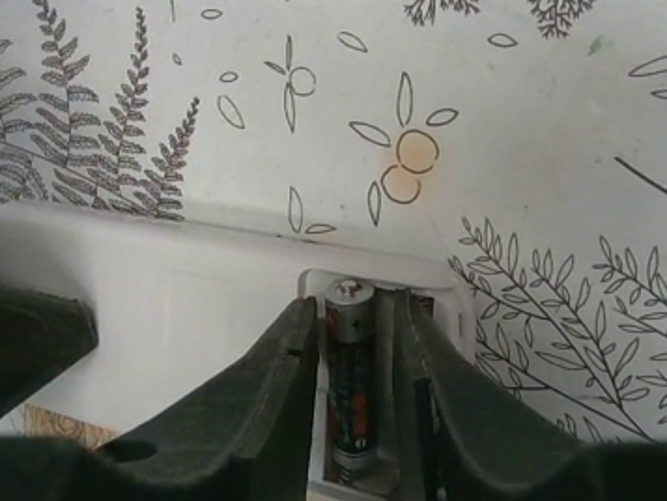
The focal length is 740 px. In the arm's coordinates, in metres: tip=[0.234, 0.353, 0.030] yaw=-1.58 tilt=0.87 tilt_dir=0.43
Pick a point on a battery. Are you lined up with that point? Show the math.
Battery: pixel (352, 412)
Spot straight below the gripper: (354, 317)
Error right in the image ~ -0.001 m
Error up in the image ~ -0.020 m
Image right, in the arm's axes = (cos(yaw), sin(yaw)) = (cos(-1.58), sin(-1.58)) = (-0.009, -1.000)
Image up, in the arm's axes = (-sin(yaw), cos(yaw)) = (1.000, -0.009)
Move = error right * image right + error up * image up = -0.001 * (-0.009, -1.000) + (-0.020) * (1.000, -0.009) = (-0.020, 0.001) m
New position = tip + move = (0.234, 0.353) + (-0.020, 0.001) = (0.214, 0.354) m
Length of the move = sqrt((-0.020)**2 + 0.001**2) = 0.02002 m
Lined up (within 0.02 m)? 0.02002 >= 0.02, so no
